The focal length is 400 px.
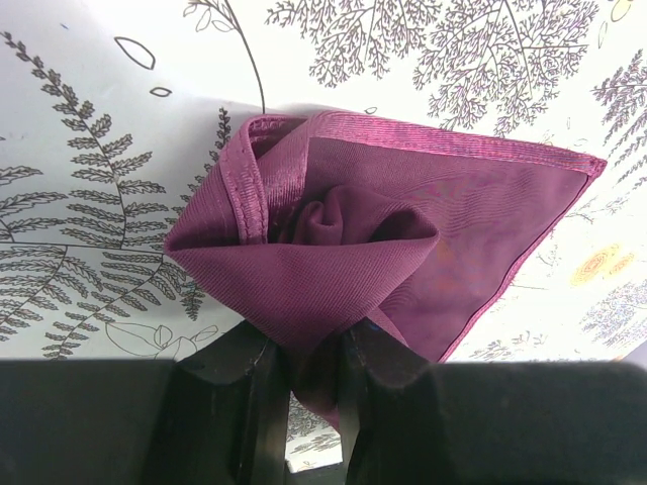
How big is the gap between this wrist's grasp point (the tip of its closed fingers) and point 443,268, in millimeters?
74

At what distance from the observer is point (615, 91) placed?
157mm

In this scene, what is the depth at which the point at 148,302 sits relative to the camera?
0.129 meters

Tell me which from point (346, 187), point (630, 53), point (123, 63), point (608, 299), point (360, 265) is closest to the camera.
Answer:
point (123, 63)

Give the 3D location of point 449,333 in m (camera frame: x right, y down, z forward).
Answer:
(0.080, 0.053, 0.238)

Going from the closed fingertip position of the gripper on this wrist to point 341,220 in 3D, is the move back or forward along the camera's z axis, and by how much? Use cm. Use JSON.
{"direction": "back", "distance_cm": 2.9}

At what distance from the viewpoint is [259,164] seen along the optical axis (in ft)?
0.350

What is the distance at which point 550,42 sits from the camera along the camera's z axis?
0.127 meters

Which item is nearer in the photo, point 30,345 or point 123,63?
point 123,63

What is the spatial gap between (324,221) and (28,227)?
0.254 ft

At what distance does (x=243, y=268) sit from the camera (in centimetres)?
9.4

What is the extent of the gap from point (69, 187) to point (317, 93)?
0.067 meters

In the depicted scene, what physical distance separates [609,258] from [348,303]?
0.261 meters

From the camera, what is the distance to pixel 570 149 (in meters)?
0.169

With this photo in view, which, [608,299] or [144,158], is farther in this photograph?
[608,299]

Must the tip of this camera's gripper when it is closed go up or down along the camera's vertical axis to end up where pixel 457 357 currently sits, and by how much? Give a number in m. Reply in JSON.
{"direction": "down", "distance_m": 0.060}

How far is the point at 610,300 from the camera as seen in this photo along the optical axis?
339 mm

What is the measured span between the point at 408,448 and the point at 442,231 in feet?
0.462

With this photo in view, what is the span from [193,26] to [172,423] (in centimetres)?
8.2

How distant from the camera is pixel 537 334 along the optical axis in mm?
317

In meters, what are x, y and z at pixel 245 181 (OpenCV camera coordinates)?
(-0.017, -0.016, 0.098)

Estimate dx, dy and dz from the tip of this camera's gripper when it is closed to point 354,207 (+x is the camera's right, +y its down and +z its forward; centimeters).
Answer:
(1.3, -3.0, -2.6)

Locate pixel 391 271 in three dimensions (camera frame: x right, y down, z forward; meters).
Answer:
(0.021, 0.007, 0.110)

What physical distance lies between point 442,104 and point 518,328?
0.224m

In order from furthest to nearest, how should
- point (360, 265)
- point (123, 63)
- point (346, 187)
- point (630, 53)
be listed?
point (630, 53)
point (346, 187)
point (360, 265)
point (123, 63)

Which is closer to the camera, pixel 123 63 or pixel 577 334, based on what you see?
pixel 123 63

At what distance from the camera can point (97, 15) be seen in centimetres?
7.7
